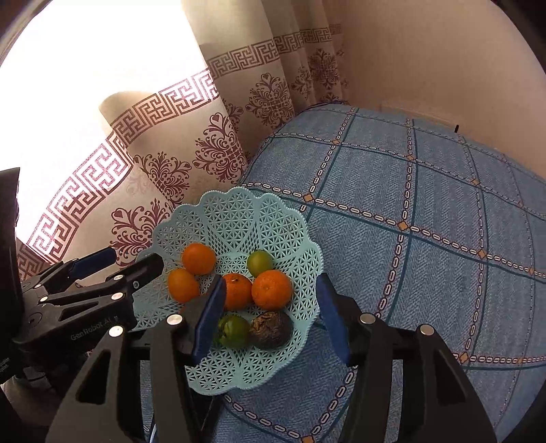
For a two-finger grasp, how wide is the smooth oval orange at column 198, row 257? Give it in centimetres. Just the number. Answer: 4.1
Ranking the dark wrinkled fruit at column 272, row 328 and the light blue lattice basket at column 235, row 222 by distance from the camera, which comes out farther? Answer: light blue lattice basket
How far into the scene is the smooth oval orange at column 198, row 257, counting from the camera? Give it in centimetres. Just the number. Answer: 22.7
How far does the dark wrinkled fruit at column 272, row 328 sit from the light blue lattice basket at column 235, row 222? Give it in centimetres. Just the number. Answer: 13.7
